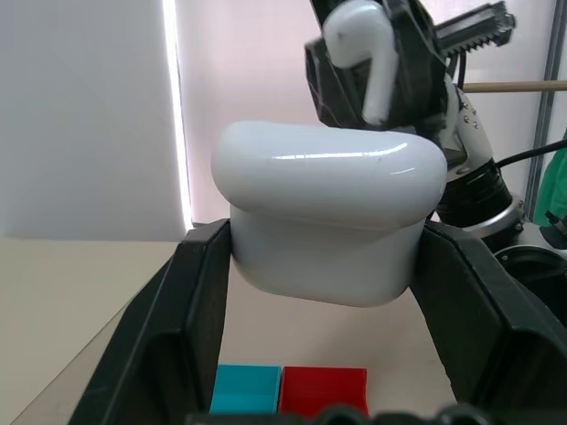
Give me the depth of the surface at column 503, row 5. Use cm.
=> The surface at column 503, row 5 sits about 17.8 centimetres away.
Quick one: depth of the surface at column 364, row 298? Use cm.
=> Approximately 9.4 centimetres.
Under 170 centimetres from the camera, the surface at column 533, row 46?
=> Yes
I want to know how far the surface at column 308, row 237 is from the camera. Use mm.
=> 89 millimetres.
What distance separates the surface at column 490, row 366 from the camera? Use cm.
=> 6.3 centimetres or so.
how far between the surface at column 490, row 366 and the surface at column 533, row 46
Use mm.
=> 1024 millimetres
